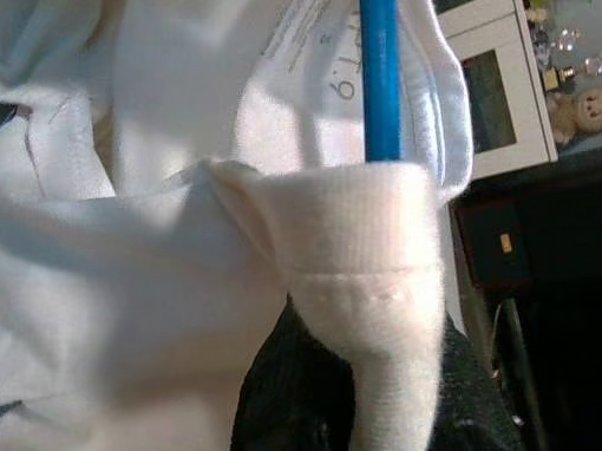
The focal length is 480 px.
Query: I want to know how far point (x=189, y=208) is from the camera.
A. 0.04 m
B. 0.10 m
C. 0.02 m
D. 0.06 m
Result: B
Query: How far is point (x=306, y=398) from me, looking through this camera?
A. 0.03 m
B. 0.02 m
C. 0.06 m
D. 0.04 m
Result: C
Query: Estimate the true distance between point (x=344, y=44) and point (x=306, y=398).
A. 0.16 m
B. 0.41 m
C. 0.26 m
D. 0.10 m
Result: D
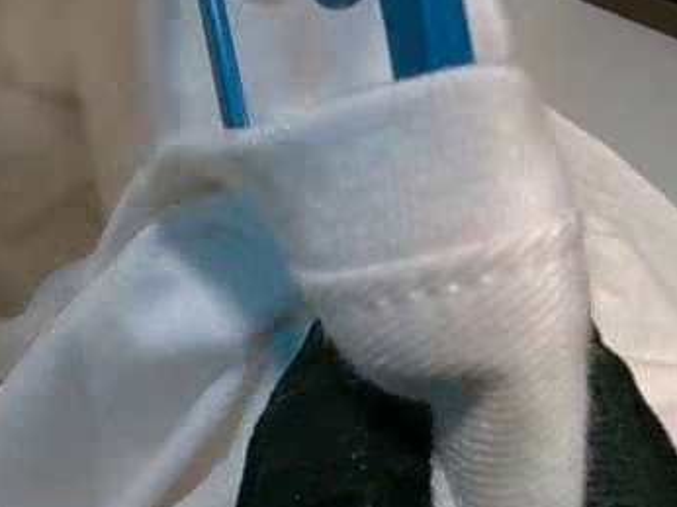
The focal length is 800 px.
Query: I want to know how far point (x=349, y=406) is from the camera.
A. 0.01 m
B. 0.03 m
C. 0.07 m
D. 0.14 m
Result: C
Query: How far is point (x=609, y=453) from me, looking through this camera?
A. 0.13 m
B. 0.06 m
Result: B
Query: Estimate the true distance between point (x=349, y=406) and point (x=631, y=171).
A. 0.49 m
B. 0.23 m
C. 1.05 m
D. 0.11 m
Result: A
